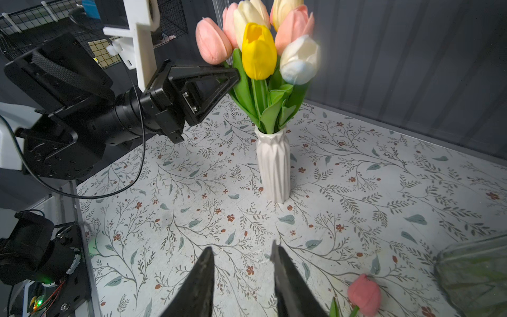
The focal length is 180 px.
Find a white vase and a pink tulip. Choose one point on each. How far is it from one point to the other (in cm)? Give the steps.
White vase: at (273, 149), depth ≈ 28.9 cm
Pink tulip: at (214, 44), depth ≈ 18.2 cm
Gap in the image plane ≈ 12.4 cm
Depth gap = 28.9 − 18.2 = 10.7 cm
Total distance = √(gap in the image plane² + depth gap²) = √(12.4² + 10.7²) = 16.4 cm
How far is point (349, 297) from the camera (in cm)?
25.4
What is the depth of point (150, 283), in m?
0.34
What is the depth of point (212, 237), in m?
0.37
